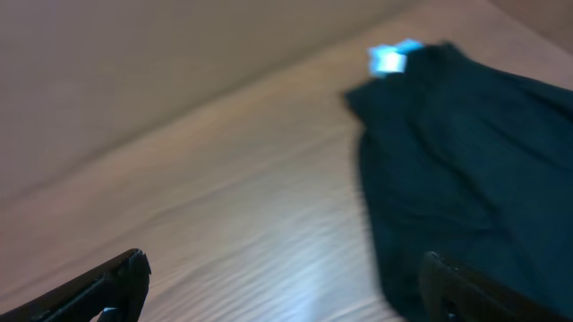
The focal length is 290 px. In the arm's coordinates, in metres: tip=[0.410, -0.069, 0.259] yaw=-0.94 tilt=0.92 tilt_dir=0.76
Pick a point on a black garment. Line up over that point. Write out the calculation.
Black garment: pixel (466, 151)
Where the gripper would land: (322, 298)
Offset right in the picture ~ 0.184 m
Offset up in the picture ~ 0.160 m
Picture right, in the arm's axes = (cos(yaw), sin(yaw)) = (cos(-0.94), sin(-0.94)) = (0.590, -0.808)
Picture up, in the arm's axes = (-sin(yaw), cos(yaw)) = (0.808, 0.590)
Move = offset right * picture right + offset up * picture up = 0.184 * (0.590, -0.808) + 0.160 * (0.808, 0.590) = (0.238, -0.054) m
Target = tip + move = (0.410, -0.069) + (0.238, -0.054) = (0.648, -0.123) m
Distance to move = sqrt(0.238**2 + (-0.054)**2) = 0.244 m
Lined up already (within 0.02 m)? 0.244 >= 0.02, so no
